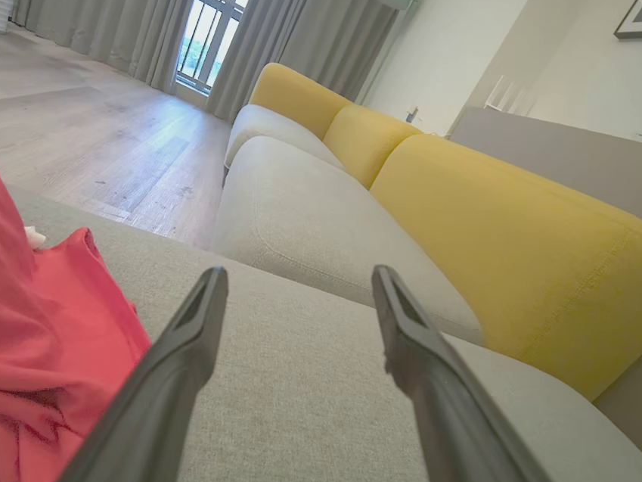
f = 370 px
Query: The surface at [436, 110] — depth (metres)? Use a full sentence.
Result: In camera coordinates, the surface at [436, 110] has a depth of 2.101 m.
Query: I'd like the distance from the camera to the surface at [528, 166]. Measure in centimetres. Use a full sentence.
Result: Seen from the camera, the surface at [528, 166] lies at a depth of 137.4 cm.
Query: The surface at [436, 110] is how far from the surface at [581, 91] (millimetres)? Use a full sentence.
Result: Measured point to point, the surface at [581, 91] and the surface at [436, 110] are 682 mm apart.
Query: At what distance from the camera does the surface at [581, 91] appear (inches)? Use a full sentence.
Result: In this image, the depth of the surface at [581, 91] is roughly 63.2 in.
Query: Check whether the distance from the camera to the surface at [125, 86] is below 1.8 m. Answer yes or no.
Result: no
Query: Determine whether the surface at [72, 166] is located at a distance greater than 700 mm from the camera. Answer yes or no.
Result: yes
